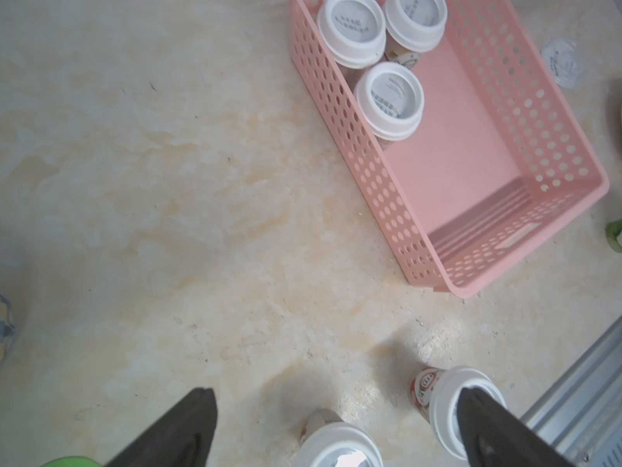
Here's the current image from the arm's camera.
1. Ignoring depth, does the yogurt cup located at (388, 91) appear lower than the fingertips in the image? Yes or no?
No.
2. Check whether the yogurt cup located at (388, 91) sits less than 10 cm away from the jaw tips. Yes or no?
no
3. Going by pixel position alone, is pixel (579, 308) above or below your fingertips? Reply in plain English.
In the picture, pixel (579, 308) is above the fingertips.
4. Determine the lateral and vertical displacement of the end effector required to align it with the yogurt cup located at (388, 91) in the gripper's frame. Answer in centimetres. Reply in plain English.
Aligning the claw with the yogurt cup located at (388, 91) in the gripper's frame takes 6.1 cm to the right and 9.8 cm up.
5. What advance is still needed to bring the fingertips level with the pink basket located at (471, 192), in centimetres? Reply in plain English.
The remaining forward travel before the fingers are even with the pink basket located at (471, 192) is 27.9 cm.
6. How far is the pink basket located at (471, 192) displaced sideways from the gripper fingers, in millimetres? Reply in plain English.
The left/right gap between the gripper fingers and the pink basket located at (471, 192) measures 192 mm to the right.
